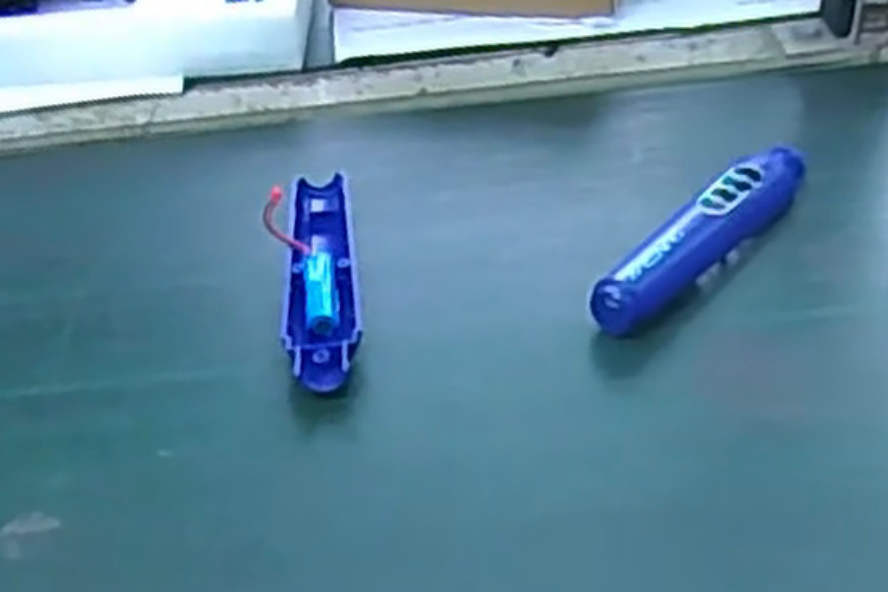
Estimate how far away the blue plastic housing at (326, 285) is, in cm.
66.5
